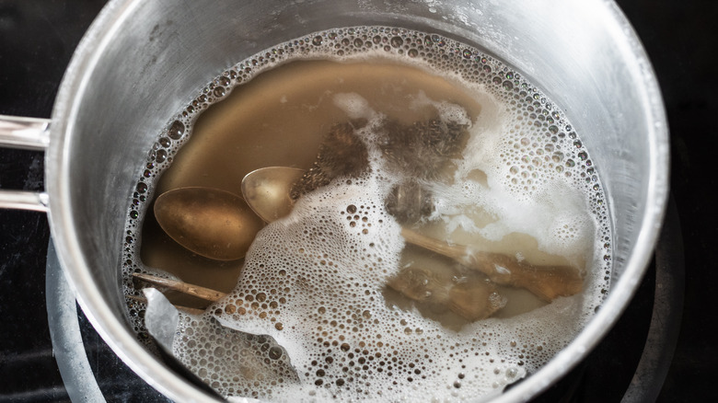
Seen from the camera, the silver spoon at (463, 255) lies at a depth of 340 mm.
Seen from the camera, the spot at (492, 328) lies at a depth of 326 mm.
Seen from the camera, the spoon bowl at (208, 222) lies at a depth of 347 mm.
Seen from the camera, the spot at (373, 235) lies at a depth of 345 mm.
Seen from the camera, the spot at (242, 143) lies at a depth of 362 mm.
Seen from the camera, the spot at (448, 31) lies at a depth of 371 mm.
